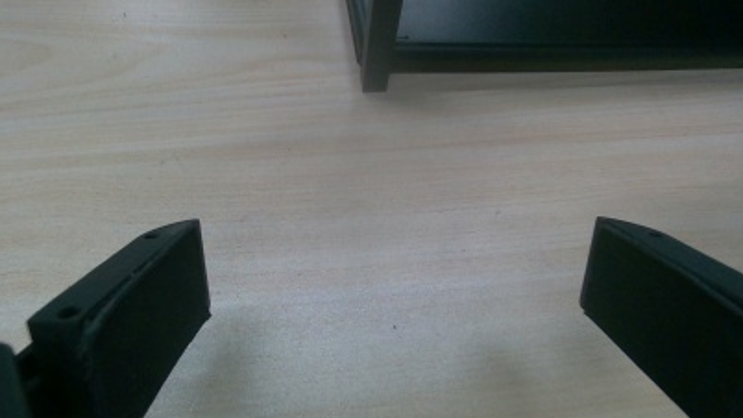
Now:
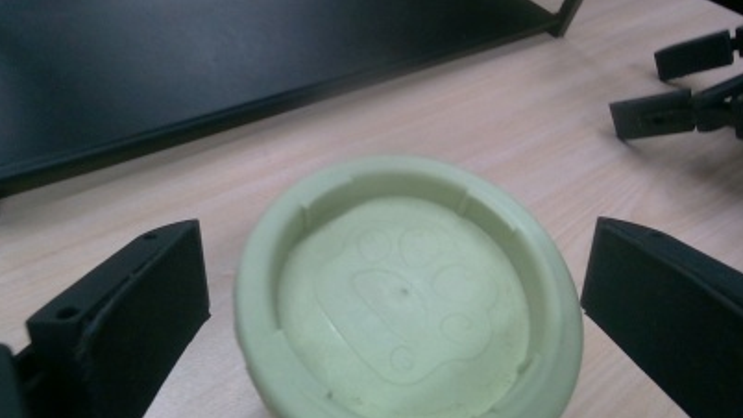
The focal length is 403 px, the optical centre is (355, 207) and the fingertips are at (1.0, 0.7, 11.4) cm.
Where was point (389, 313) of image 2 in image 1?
out of view
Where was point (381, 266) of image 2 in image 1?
out of view
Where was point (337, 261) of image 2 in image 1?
out of view
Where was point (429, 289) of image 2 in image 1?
out of view
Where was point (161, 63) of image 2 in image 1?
out of view
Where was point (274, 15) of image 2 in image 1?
out of view
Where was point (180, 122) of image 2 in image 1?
[588, 45]
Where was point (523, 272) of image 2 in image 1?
out of view
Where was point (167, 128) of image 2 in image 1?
[573, 47]
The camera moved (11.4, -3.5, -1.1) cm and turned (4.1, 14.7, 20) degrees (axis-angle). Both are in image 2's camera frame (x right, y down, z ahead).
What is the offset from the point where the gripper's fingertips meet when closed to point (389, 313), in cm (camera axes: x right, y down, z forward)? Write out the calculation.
Same point in image 1: out of view, so can't triangulate
Depth by eye: about 9.7 cm
Right of the camera = (x - centre x) * depth / focal length = (389 - 355) * 9.7 / 403 = 0.8 cm
Down from the camera = (y - centre y) * depth / focal length = (313 - 207) * 9.7 / 403 = 2.6 cm
From the fingertips = (right, down, depth) - fingertips = (0.8, 2.6, 9.7) - (1.0, 0.7, 11.4) = (-0.2, 1.9, -1.7) cm
Is that point where the fingertips would close? maybe
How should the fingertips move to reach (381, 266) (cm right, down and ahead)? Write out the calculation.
Same point in image 1: out of view, so can't triangulate
Depth by eye: about 10.4 cm
Right of the camera = (x - centre x) * depth / focal length = (381 - 355) * 10.4 / 403 = 0.7 cm
Down from the camera = (y - centre y) * depth / focal length = (266 - 207) * 10.4 / 403 = 1.5 cm
From the fingertips = (right, down, depth) - fingertips = (0.7, 1.5, 10.4) - (1.0, 0.7, 11.4) = (-0.3, 0.8, -1.0) cm
Is that point where the fingertips would close? yes
